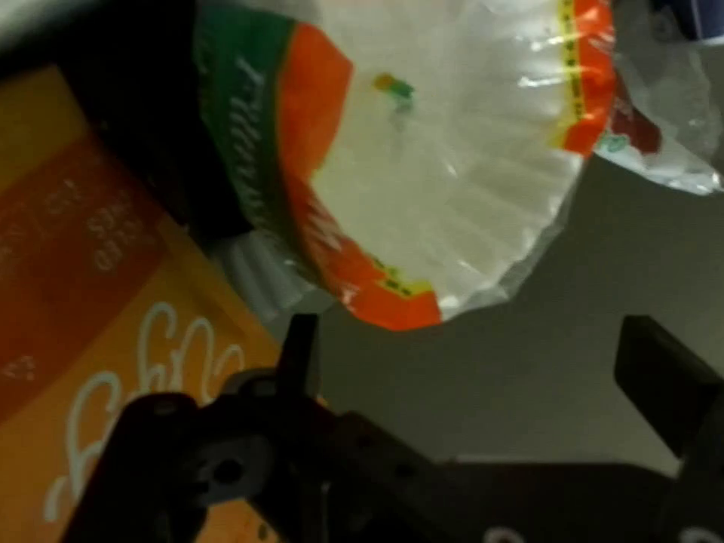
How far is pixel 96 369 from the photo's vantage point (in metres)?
0.15

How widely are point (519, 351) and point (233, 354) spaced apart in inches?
7.78

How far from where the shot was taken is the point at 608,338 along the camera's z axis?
32.2cm

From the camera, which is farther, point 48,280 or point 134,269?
point 134,269

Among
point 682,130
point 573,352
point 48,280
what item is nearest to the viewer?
point 48,280

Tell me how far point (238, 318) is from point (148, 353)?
0.195 feet

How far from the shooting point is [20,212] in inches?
4.99

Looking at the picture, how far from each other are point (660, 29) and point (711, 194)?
0.16m

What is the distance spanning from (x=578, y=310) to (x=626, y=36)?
16.0 centimetres

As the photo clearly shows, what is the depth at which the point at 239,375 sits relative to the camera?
0.394 feet

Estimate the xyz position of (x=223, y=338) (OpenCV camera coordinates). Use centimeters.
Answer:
(-5.2, 2.5, 20.6)

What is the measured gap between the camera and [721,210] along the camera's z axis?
35.6cm

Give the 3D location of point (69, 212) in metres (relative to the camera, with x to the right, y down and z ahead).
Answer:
(-0.074, -0.015, 0.140)

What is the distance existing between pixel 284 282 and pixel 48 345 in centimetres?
17.9

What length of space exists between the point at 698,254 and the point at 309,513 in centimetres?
32.5

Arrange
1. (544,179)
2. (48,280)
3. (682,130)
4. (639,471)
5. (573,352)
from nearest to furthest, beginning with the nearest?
(639,471)
(48,280)
(544,179)
(682,130)
(573,352)

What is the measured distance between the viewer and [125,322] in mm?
155

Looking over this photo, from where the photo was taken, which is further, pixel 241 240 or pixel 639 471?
pixel 241 240

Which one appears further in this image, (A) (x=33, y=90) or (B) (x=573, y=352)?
(B) (x=573, y=352)

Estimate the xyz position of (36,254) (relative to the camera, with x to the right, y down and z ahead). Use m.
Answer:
(-0.076, -0.004, 0.130)

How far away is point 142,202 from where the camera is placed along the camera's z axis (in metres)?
0.17

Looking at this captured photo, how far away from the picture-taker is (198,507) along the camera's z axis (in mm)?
111

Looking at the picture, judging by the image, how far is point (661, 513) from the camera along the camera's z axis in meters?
0.07
